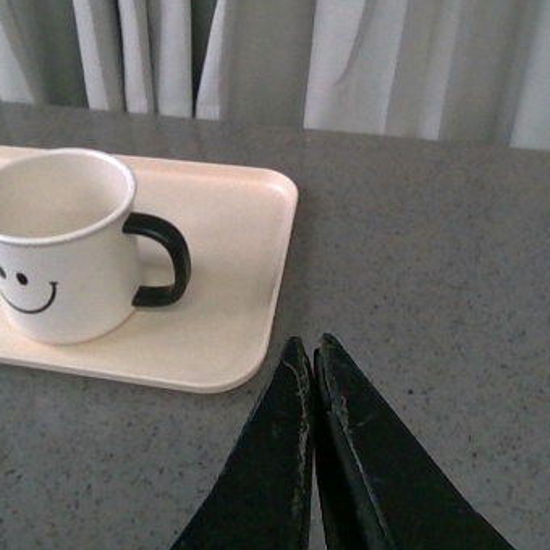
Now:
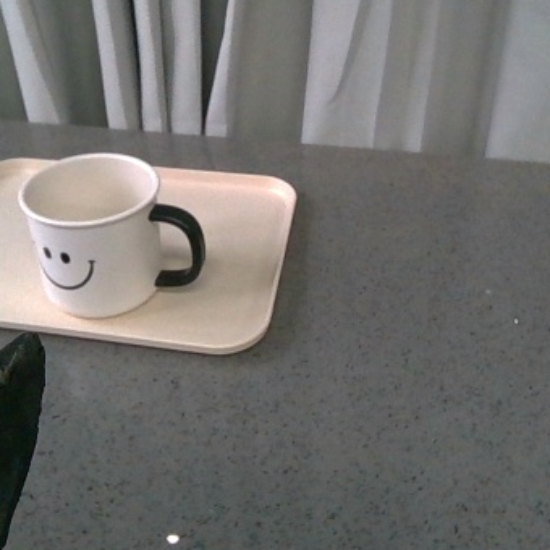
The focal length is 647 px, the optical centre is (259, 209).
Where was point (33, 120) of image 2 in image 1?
[4, 99]
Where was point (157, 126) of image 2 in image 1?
[143, 107]
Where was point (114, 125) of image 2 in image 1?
[94, 105]
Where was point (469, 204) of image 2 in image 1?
[495, 203]
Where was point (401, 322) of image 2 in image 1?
[421, 351]
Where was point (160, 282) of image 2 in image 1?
[139, 300]
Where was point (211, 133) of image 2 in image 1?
[202, 115]
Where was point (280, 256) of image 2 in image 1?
[279, 267]
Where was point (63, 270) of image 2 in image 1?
[21, 293]
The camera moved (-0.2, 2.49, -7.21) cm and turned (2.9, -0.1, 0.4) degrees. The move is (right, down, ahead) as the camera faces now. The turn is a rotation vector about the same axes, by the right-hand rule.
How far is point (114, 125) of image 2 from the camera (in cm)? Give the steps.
Match in image 1: (94, 105)
Lens distortion: small
Corrected for the turn = (94, 105) rotated by (-2.9, 0.1, -0.4) degrees = (96, 140)
Shift in x = 96 - 114 = -18 px
Pixels from centre = 96 - 259 = -163 px
Depth = (focal length * move right - pixels from centre * move ahead) / shift = (647 * (-0.2) - (-163) * (-7.21)) / (-18) = (-129.4 - 1175.23) / (-18) = -1304.63 / (-18) = 72.5 cm
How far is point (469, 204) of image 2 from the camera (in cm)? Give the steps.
Match in image 1: (495, 203)
Lens distortion: small
Corrected for the turn = (495, 203) rotated by (-2.9, 0.1, -0.4) degrees = (497, 234)
Shift in y = 234 - 204 = 30 px
Pixels from centre = 234 - 209 = 25 px
Depth = (focal length * move down - pixels from centre * move ahead) / shift = (647 * 2.49 - 25 * (-7.21)) / 30 = (1611.03 - (-180.25)) / 30 = 1791.28 / 30 = 59.7 cm
